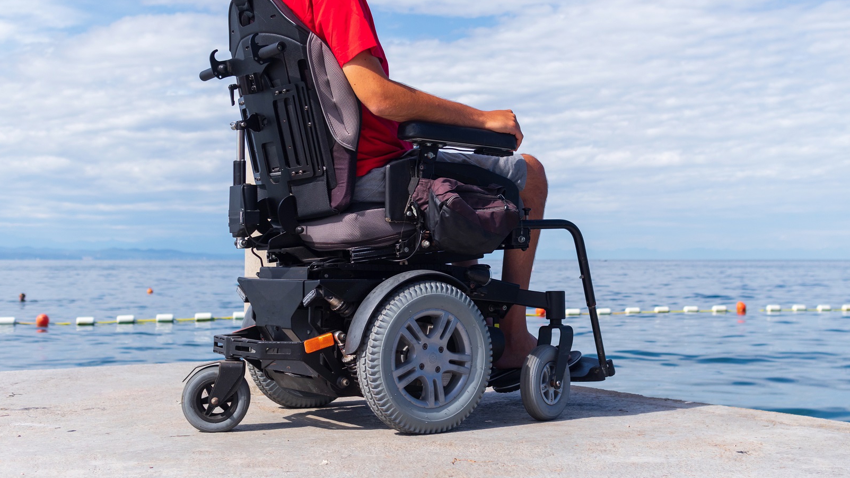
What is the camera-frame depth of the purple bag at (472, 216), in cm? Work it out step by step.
Edge pixels: (412, 197), (519, 218)
Physical size across the line of sight ≈ 37.9 cm
Apparent size = √((519 − 412)² + (218 − 197)²) = 109 px
Focal length ≈ 860 px
Depth = focal length × physical size / apparent size = 860 × 37.9 / 109 = 299.0 cm
